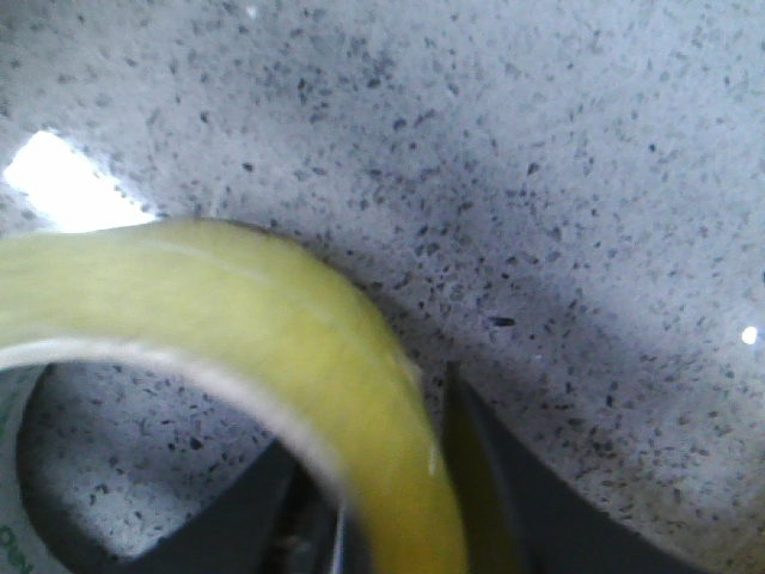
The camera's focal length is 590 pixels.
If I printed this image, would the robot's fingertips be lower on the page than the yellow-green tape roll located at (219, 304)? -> Yes
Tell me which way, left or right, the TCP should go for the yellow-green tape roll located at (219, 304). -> Left
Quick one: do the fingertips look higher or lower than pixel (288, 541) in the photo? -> Higher
